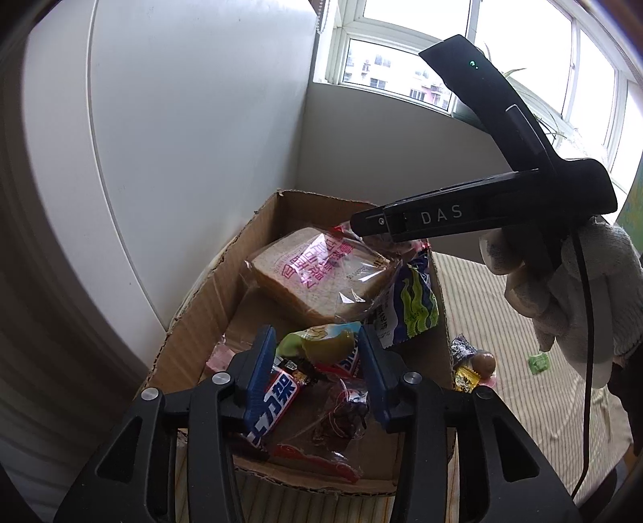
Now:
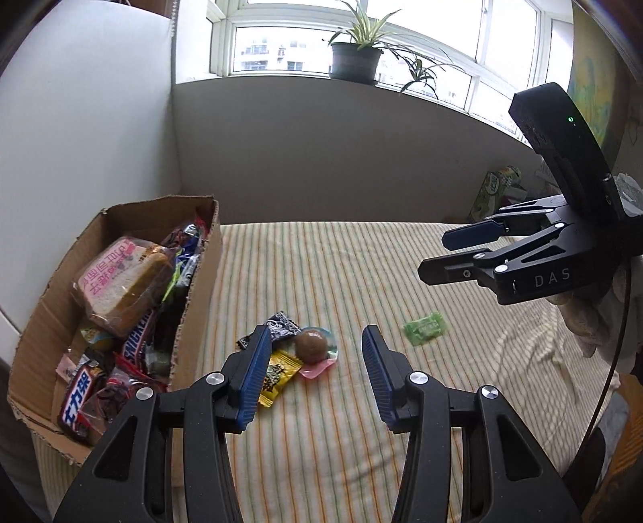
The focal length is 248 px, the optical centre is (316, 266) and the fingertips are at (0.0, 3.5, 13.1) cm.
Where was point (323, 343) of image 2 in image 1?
[495, 363]
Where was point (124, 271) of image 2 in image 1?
[345, 271]
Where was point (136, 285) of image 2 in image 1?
[369, 291]
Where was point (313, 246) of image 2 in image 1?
[469, 282]
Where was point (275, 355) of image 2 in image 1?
[461, 369]
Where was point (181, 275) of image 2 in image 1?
[425, 292]
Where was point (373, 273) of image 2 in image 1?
[508, 313]
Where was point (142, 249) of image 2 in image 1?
[363, 253]
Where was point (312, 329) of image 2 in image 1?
[484, 351]
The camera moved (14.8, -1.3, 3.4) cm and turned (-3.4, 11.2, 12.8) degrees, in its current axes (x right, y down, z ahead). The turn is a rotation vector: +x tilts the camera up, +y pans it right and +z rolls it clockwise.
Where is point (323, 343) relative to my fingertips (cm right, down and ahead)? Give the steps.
Same point in image 1: (495, 363)
Lens distortion: too large to triangulate
Depth by eye ≈ 19.0 cm
Right of the camera ≈ 0.6 cm
Down from the camera ≈ 6.1 cm
Offset = (right, down, depth) − fingertips = (0.6, 6.1, 19.0) − (0.0, 3.5, 13.1) = (0.6, 2.6, 5.9) cm
Between the fingers? no
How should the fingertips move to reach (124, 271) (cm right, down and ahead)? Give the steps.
Same point in image 1: (345, 271)
Lens distortion: too large to triangulate
Depth by eye ≈ 16.3 cm
Right of the camera ≈ -16.2 cm
Down from the camera ≈ 0.4 cm
Offset = (right, down, depth) − fingertips = (-16.2, 0.4, 16.3) − (0.0, 3.5, 13.1) = (-16.2, -3.1, 3.2) cm
Between the fingers? no
